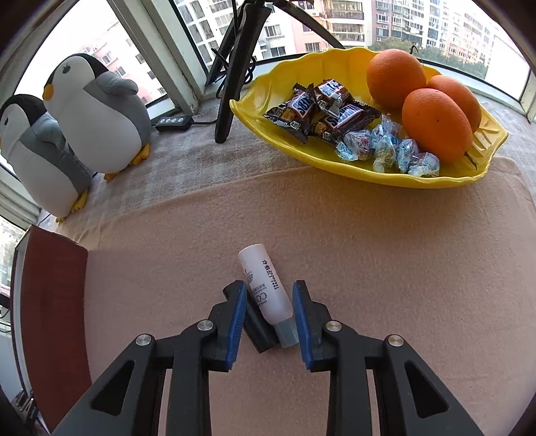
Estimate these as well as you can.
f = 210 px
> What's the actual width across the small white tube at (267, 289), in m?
About 0.019 m across.
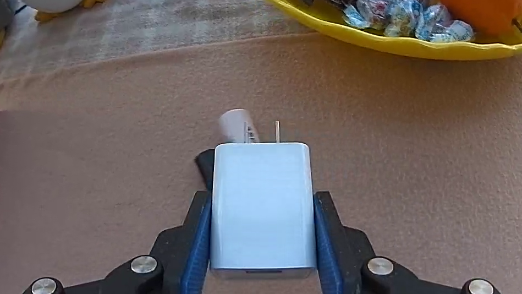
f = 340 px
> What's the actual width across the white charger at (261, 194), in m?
About 0.033 m across.
